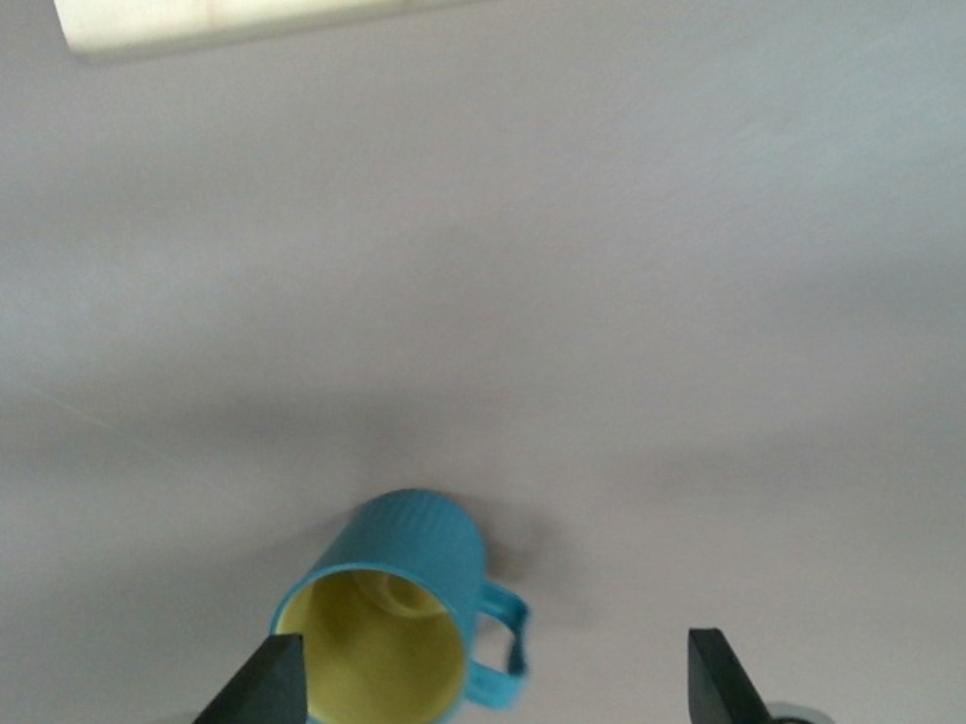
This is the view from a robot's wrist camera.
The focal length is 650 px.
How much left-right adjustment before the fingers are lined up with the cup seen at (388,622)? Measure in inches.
2.5 inches to the left

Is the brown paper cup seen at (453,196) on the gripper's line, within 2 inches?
can't see any brown paper cup

